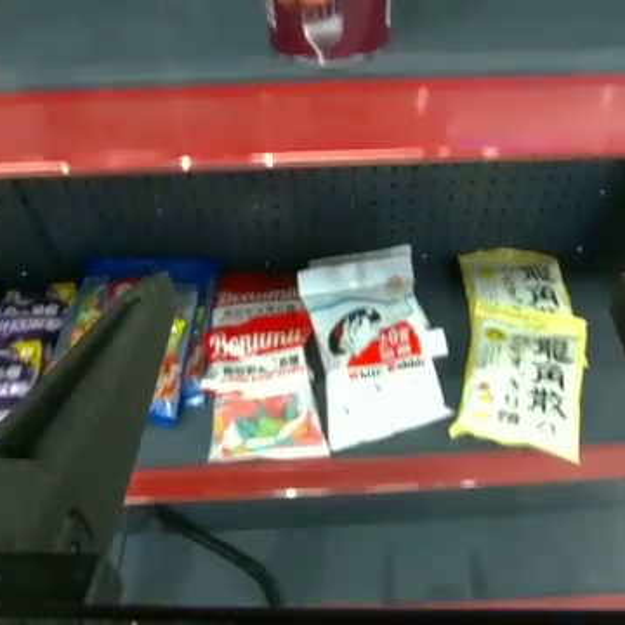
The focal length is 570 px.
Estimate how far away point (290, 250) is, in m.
0.76
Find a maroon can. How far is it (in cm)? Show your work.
Position in the image: (327, 32)
Endpoints: (269, 32), (388, 32)
Size in the image = 388 − 269 = 119 px
Real size ≈ 6.2 cm
Depth = focal length × real size / size in the image = 570 × 6.2 / 119 = 29.7 cm
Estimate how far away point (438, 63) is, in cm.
28.7
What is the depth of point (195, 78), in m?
0.29
